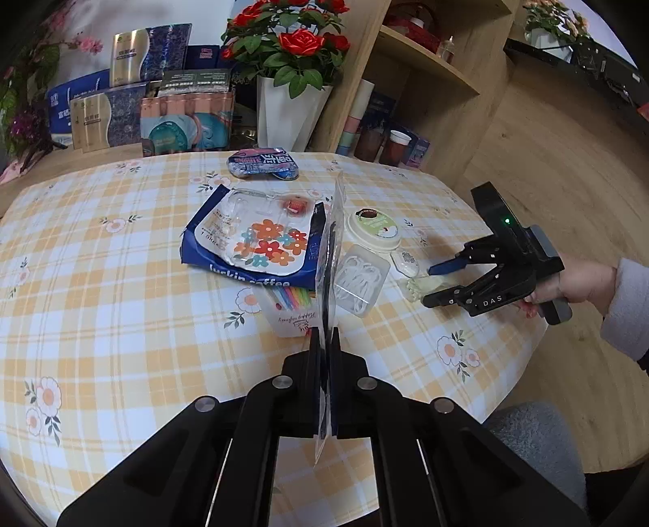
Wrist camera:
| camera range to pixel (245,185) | 369 millimeters |
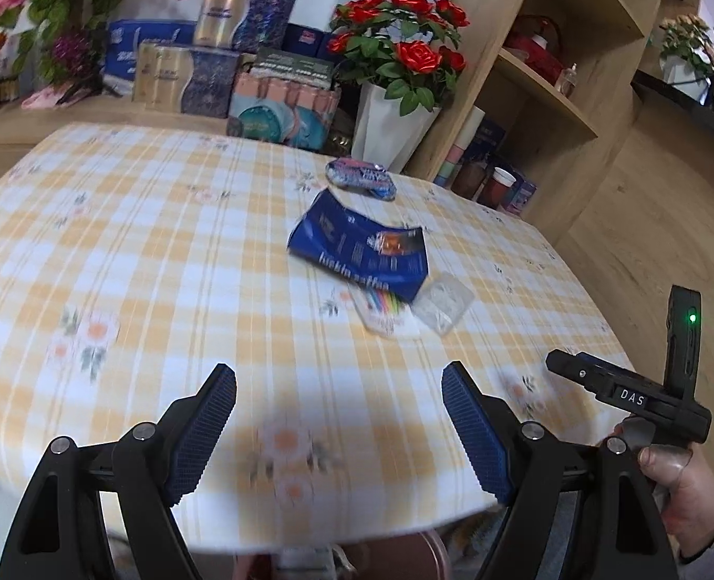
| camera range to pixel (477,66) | 504 millimeters |
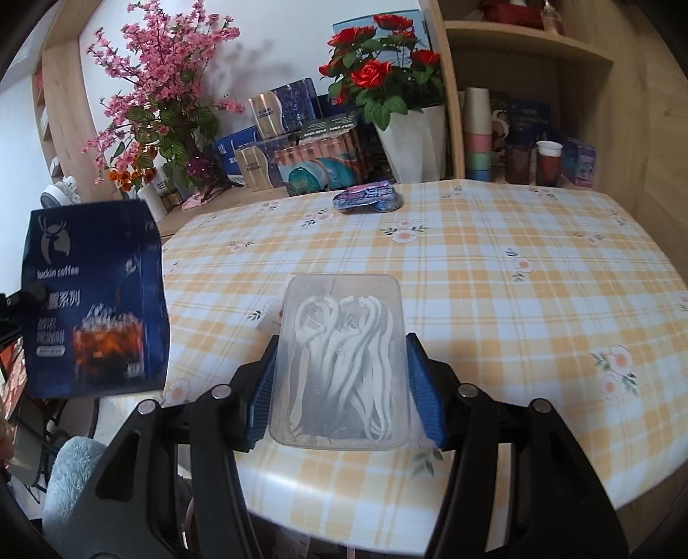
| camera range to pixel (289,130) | 733 millimeters |
